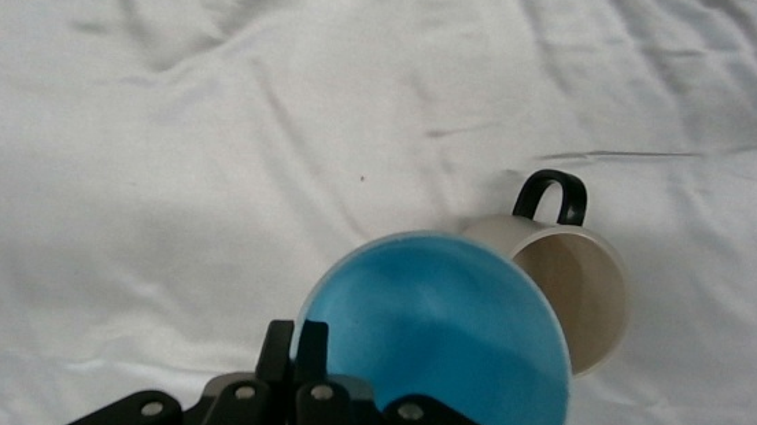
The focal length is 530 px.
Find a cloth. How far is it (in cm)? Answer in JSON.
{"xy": [181, 78], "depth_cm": 36.1}
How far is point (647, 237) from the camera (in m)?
0.41
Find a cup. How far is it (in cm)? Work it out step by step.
Location: (575, 266)
Opposite edges: (517, 201), (622, 334)
Apparent size = √((622 − 517)² + (334 − 201)²) = 169 px
True size ≈ 10.6 cm
Distance = focal length × true size ÷ apparent size = 530 × 10.6 ÷ 169 = 33.2 cm
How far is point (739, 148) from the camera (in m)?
0.42
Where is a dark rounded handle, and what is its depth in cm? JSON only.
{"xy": [571, 214], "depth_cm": 34.2}
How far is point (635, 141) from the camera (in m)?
0.41
